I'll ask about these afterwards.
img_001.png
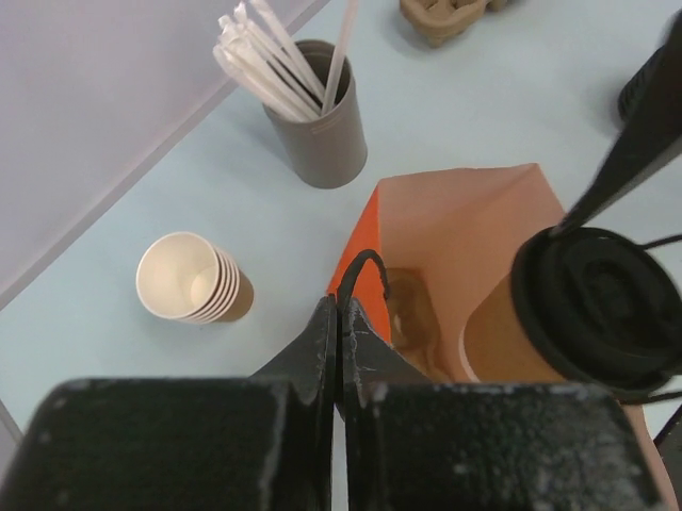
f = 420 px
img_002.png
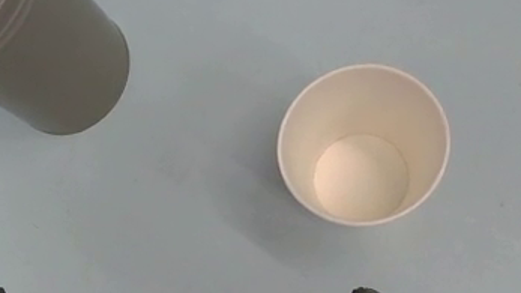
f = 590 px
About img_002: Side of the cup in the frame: right.
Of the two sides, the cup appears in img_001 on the left.
